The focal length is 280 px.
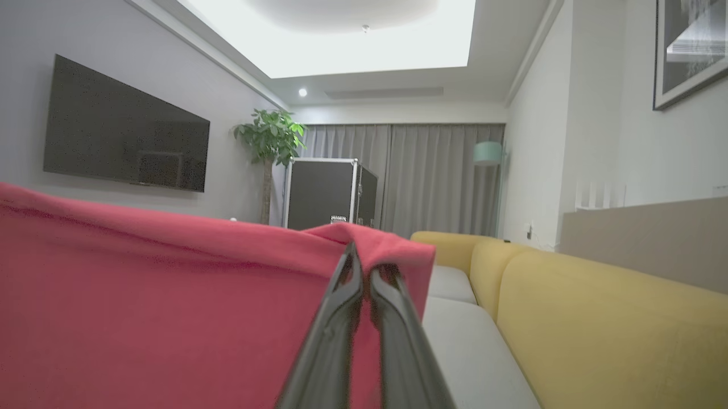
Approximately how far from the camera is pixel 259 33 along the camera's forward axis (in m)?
2.609

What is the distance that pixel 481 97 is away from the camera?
3.233m

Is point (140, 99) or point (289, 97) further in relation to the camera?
point (289, 97)

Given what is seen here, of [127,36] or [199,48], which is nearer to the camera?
[127,36]

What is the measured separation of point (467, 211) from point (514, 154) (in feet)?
2.887

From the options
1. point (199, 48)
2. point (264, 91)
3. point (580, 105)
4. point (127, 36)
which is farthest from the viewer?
point (264, 91)

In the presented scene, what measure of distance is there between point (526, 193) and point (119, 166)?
3.034m

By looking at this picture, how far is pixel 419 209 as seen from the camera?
354.9cm

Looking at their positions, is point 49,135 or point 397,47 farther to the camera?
point 397,47

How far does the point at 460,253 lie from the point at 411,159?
1.505 m

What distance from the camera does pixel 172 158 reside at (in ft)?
7.633

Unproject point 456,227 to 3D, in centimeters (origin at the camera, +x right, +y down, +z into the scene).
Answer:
(114.5, -0.3, 343.3)

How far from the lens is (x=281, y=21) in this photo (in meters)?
2.443

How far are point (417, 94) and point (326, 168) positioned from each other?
1586 mm

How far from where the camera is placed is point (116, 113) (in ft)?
6.226

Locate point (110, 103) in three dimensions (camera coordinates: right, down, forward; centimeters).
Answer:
(-172.7, -85.5, 185.1)

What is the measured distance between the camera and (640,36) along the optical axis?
1.291m

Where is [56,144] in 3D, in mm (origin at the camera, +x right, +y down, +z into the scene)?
(-1830, -499, 1589)

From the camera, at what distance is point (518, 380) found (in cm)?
75.7

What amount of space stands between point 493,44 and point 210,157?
282.7 cm

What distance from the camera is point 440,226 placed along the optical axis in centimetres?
348.1

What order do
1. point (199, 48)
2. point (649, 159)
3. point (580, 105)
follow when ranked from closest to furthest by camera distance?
point (649, 159), point (580, 105), point (199, 48)

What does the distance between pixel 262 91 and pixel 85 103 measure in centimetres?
201.0
